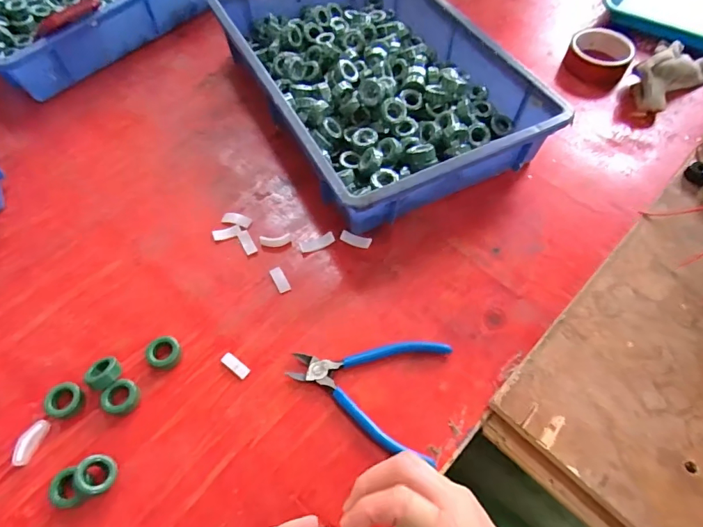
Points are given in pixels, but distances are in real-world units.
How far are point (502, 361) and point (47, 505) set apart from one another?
1.343 feet

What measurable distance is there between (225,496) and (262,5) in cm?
64.3

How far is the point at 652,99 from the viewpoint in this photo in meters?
0.60

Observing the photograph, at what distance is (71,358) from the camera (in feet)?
1.39

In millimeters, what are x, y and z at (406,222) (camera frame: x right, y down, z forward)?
(62, -46, 509)

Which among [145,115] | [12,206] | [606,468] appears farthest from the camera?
[145,115]

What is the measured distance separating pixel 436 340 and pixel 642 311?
0.679 ft

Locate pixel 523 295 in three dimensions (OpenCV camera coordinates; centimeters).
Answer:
(17.7, 3.3, 46.7)

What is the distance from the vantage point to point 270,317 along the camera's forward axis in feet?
1.49

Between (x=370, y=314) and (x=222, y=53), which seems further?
(x=222, y=53)

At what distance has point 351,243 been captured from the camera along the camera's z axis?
50.1cm

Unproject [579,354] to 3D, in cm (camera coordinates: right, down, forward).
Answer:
(21.4, 8.5, 42.4)

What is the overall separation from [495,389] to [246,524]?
0.24 meters

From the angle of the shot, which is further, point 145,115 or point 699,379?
point 145,115

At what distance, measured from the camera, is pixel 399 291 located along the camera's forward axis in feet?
1.51

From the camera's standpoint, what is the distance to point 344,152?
541mm

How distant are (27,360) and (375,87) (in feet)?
1.51

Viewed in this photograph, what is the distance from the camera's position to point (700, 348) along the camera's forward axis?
1.401 feet

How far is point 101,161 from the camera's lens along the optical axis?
55.1 centimetres

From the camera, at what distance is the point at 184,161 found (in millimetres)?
550

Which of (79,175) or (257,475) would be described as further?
(79,175)

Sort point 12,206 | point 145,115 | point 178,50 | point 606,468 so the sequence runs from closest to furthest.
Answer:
point 606,468 < point 12,206 < point 145,115 < point 178,50

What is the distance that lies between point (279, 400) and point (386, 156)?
0.941 feet
